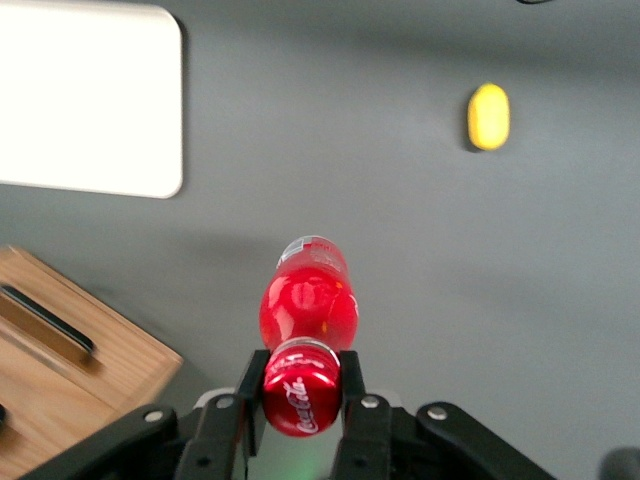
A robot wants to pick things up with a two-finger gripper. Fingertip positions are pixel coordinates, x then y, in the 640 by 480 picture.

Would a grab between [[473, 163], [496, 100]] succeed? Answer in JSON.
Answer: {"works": false, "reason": "finger_hits_object"}

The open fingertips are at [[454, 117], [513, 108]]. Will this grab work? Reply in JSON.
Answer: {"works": true}

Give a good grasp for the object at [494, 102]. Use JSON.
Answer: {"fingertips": [[455, 128], [512, 114]]}

